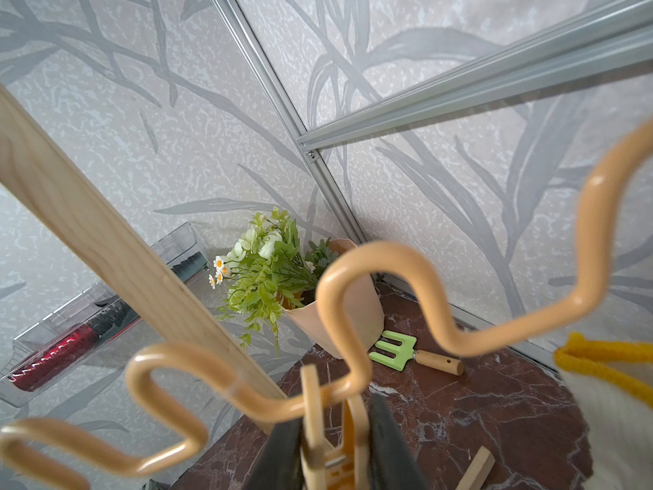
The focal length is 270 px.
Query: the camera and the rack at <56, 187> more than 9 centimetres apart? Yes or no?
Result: Yes.
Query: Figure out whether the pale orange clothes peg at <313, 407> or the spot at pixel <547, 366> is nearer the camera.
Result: The pale orange clothes peg at <313, 407>.
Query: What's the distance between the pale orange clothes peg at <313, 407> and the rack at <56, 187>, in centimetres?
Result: 13.9 centimetres.
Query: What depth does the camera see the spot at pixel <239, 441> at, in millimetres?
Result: 592 millimetres.
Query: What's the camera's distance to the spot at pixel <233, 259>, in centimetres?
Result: 46.7 centimetres.
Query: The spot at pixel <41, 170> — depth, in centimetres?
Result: 12.0 centimetres.
